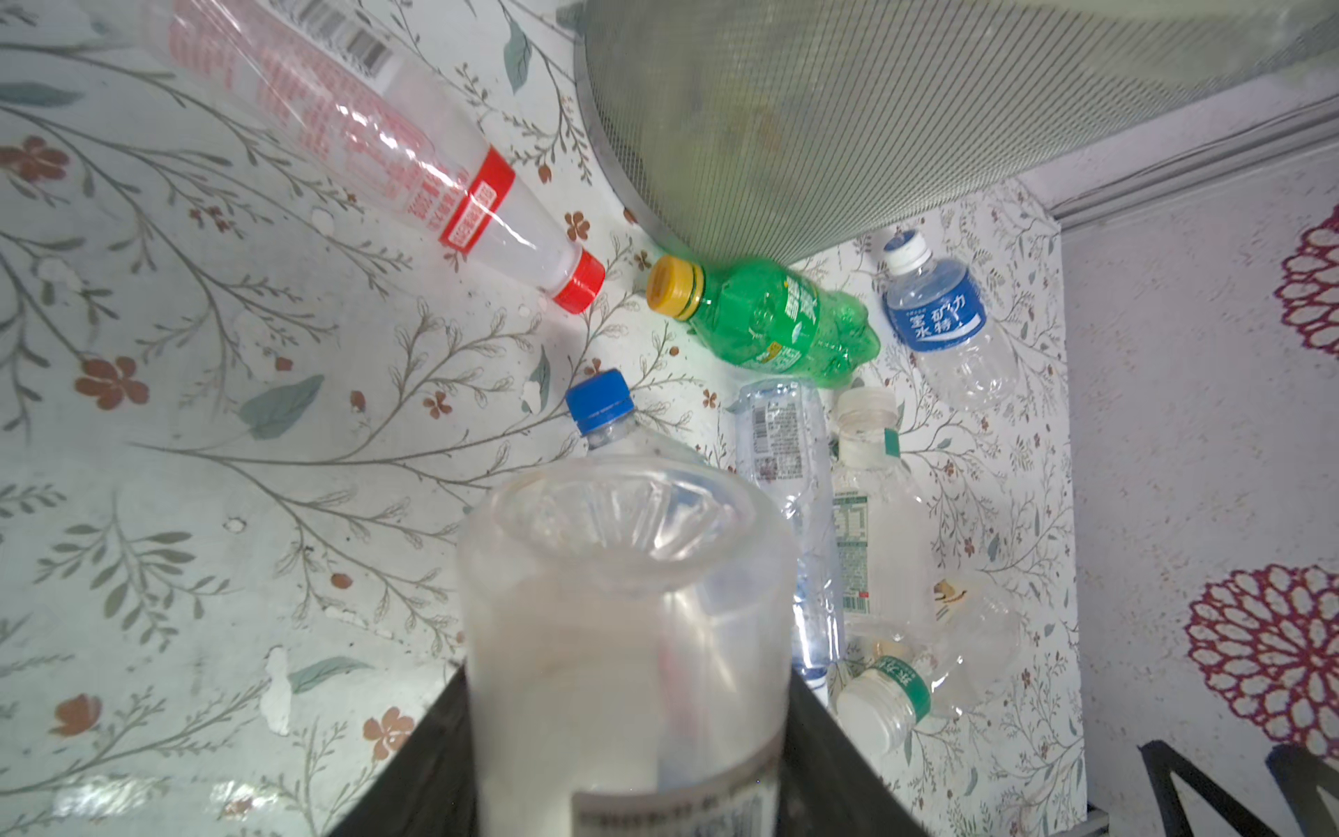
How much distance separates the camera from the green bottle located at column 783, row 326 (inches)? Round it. Approx. 10 inches
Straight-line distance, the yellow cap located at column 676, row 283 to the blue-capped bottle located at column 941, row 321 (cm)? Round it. Approx. 26 centimetres
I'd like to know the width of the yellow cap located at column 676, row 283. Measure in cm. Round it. Approx. 3 centimetres
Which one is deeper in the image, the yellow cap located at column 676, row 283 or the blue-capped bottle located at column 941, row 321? The blue-capped bottle
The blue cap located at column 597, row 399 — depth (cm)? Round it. Approx. 21 centimetres
